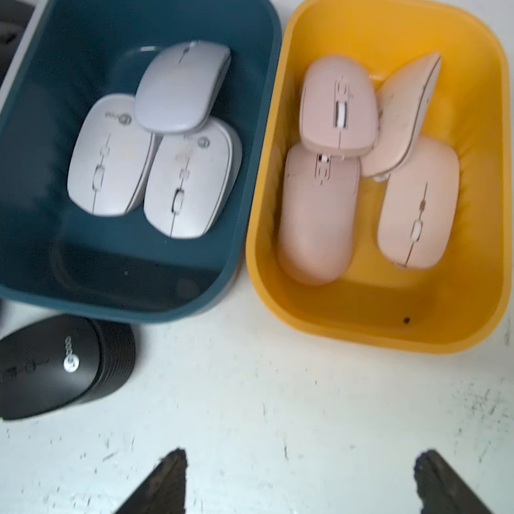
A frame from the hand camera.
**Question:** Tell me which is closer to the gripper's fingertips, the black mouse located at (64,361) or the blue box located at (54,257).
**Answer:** the black mouse

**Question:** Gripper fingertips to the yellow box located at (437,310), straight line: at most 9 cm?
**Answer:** no

